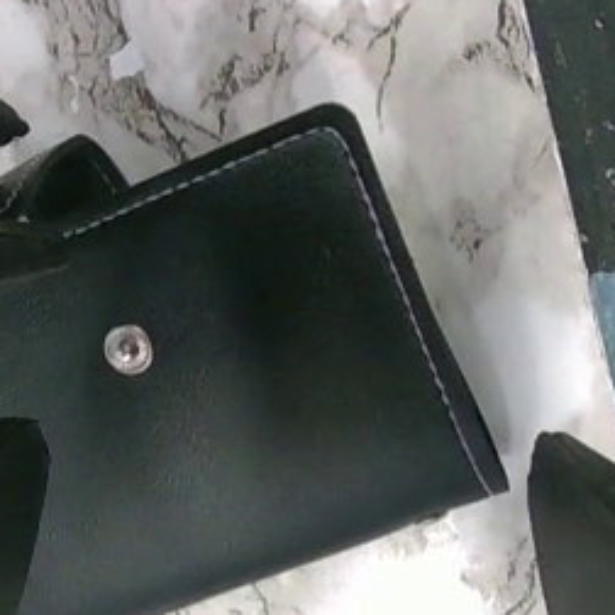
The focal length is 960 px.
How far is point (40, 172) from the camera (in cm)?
16.8
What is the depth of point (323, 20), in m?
0.17
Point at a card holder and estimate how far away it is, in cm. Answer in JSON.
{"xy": [233, 369], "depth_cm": 16.7}
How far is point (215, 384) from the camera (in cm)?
16.8
